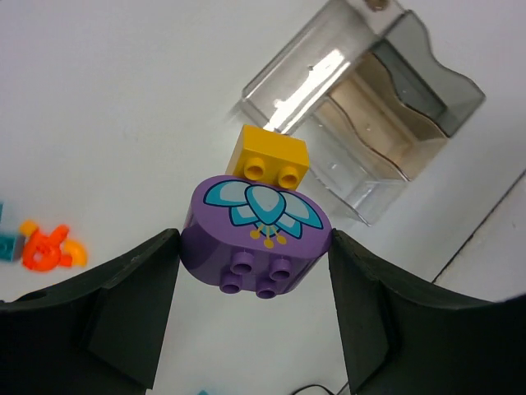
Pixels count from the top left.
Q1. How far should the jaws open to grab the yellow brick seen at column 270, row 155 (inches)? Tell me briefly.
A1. Around 0.9 inches across.

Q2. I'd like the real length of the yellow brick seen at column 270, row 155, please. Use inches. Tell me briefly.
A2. Best guess, 1.4 inches.

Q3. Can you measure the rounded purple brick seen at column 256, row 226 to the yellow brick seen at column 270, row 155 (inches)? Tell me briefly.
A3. Best guess: 1.3 inches.

